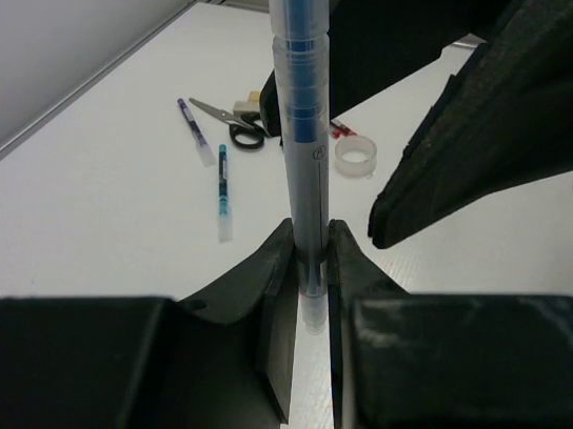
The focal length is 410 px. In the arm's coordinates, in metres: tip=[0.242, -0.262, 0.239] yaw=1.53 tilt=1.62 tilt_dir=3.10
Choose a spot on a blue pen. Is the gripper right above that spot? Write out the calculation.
Blue pen: pixel (303, 136)
Spot straight below the gripper: (339, 405)
Gap right in the image ≈ 0.004 m
Gap up in the image ≈ -0.024 m, after correcting for the viewing angle (in raw pixels, the point is above the landing spot)
Image right, in the arm's axes = (cos(yaw), sin(yaw)) = (cos(1.53), sin(1.53)) = (0.041, 0.999)
Image up, in the arm's axes = (-sin(yaw), cos(yaw)) = (-0.999, 0.041)
Move = gap right · image right + gap up · image up = 0.004 · (0.041, 0.999) + (-0.024) · (-0.999, 0.041) = (0.024, 0.003) m
Target = tip + move = (0.242, -0.262) + (0.024, 0.003) = (0.266, -0.259) m
Length of the move = √(0.024² + 0.003²) = 0.024 m
Lined up (within 0.02 m)? 0.024 ≥ 0.02, so no
